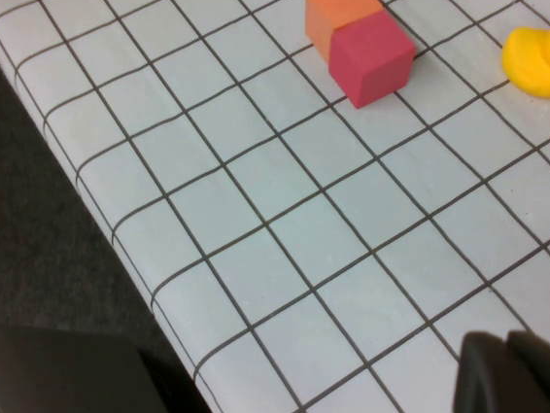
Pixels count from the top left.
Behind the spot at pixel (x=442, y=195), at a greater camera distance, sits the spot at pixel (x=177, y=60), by 0.052 m.
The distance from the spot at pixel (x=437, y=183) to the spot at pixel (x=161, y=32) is 0.211 m.
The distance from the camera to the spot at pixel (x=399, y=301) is 0.314 m.
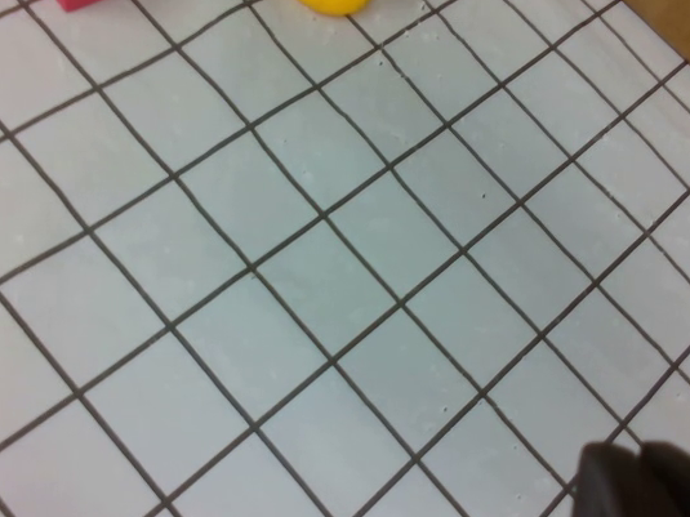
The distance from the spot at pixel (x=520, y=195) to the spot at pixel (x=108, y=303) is 0.186 m.
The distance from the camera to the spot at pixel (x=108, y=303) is 0.283 m.
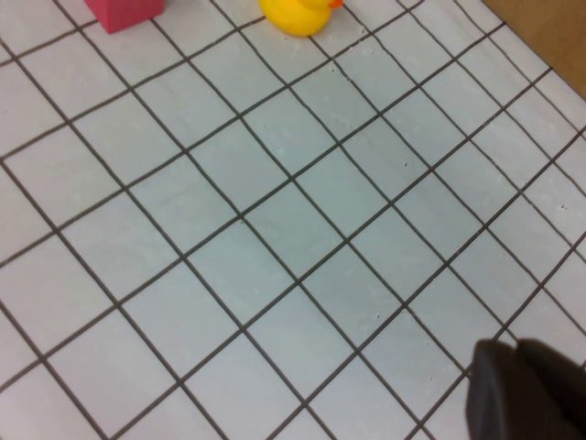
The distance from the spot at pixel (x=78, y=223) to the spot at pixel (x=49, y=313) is 0.047 m.
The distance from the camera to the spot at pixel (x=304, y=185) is 0.323 m.
